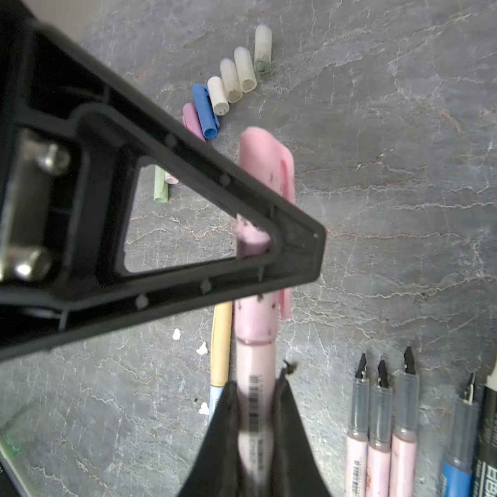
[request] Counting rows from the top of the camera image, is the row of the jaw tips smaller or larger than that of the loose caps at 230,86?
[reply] The row number is larger for the jaw tips.
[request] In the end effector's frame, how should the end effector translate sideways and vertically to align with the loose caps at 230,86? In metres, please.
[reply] You'd move 0.018m to the left and 0.088m up.
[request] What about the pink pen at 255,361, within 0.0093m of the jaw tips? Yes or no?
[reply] no
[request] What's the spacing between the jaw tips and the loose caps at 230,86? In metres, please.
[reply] Estimated at 0.241m.
